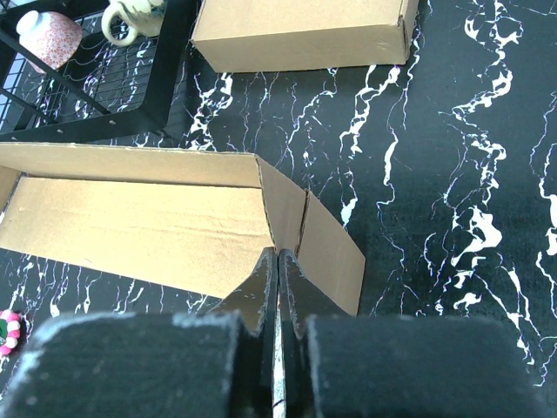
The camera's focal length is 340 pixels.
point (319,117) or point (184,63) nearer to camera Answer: Point (319,117)
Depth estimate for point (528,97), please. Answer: 0.318 metres
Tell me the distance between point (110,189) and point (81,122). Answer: 0.288 metres
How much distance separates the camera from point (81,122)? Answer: 0.457 metres
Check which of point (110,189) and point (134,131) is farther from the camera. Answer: Point (134,131)
